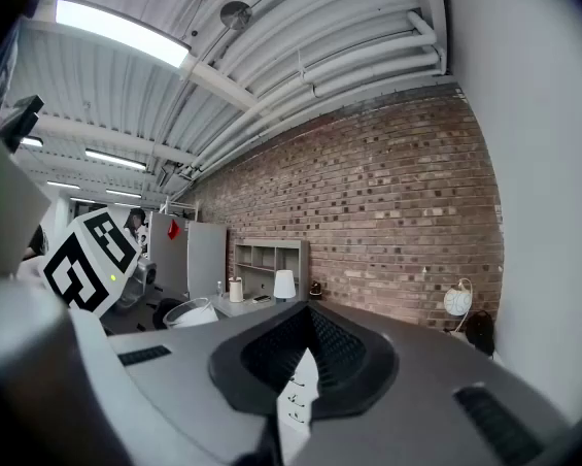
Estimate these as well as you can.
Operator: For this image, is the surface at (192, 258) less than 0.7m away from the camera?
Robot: no
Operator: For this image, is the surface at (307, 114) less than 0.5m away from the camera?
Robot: no
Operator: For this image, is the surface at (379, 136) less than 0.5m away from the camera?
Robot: no
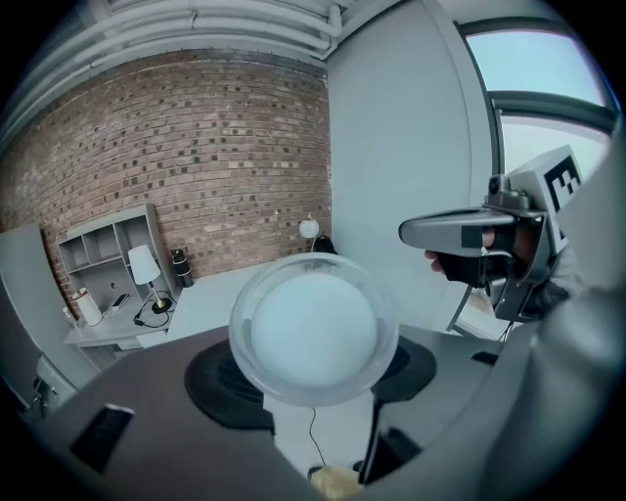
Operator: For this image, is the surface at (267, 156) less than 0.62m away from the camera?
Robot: no
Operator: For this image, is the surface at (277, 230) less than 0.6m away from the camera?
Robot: no
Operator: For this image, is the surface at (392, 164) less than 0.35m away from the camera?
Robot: no
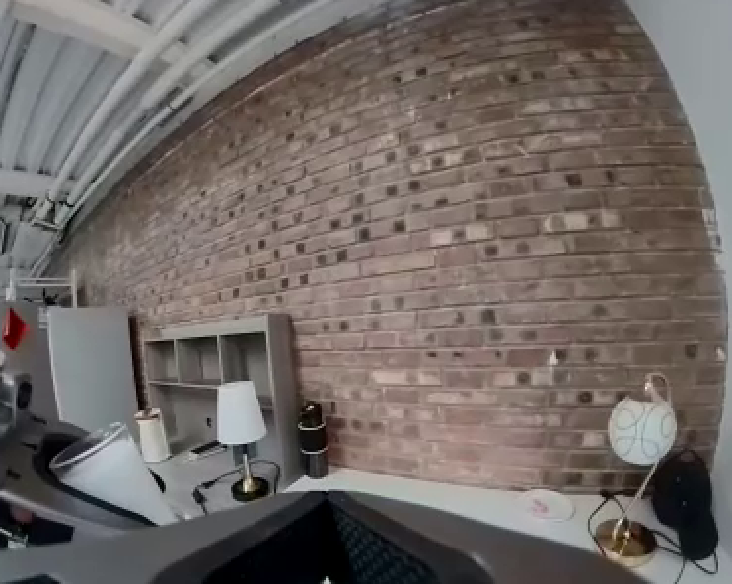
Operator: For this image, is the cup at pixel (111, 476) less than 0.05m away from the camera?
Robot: no
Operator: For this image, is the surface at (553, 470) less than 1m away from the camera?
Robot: yes
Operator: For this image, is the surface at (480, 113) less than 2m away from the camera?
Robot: yes
